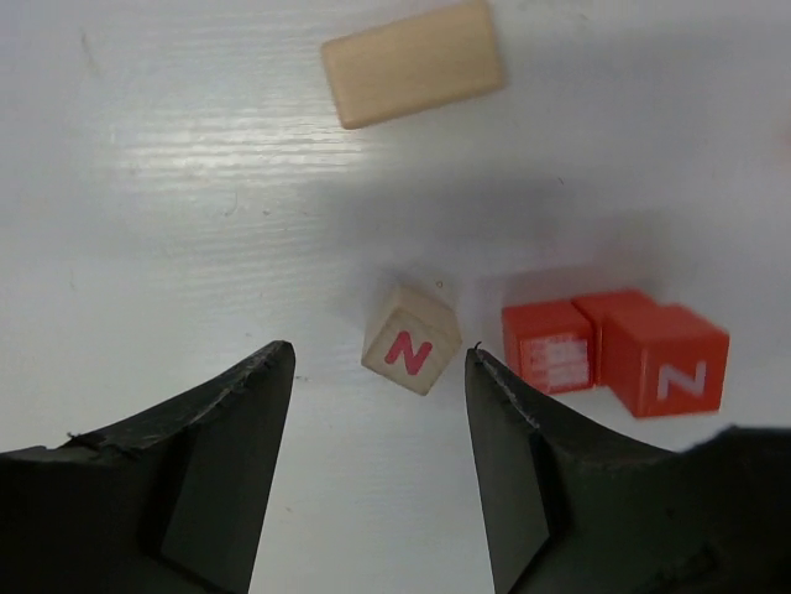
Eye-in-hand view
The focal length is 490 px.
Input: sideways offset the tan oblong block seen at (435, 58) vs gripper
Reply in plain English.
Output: Approximately 1.9 cm right.
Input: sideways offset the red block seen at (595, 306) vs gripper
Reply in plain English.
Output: Approximately 8.8 cm right.
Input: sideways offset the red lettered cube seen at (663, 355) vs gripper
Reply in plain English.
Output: Approximately 9.3 cm right.
